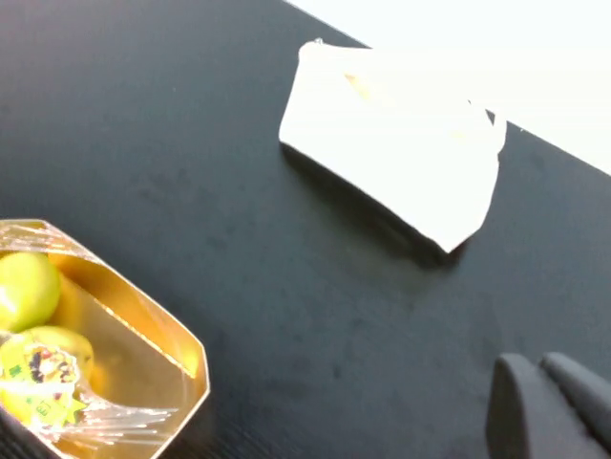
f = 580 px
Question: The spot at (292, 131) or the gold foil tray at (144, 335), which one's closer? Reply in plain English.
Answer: Of the gold foil tray at (144, 335) and the spot at (292, 131), the one in front from the camera's view is the gold foil tray at (144, 335).

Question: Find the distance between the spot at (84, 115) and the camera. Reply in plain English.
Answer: Measured from the camera, the spot at (84, 115) is 54.3 centimeters away.

